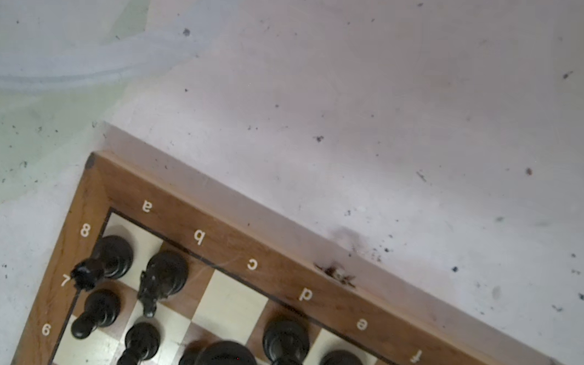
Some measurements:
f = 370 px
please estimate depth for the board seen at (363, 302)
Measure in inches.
6.3 in
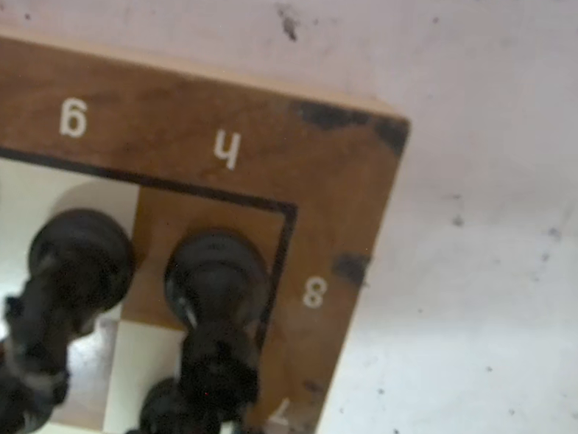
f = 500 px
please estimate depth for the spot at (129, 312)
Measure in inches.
3.5 in
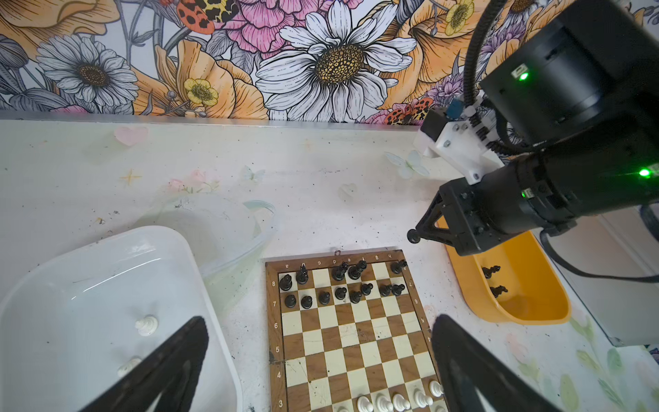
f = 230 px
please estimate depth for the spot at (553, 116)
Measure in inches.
5.8 in
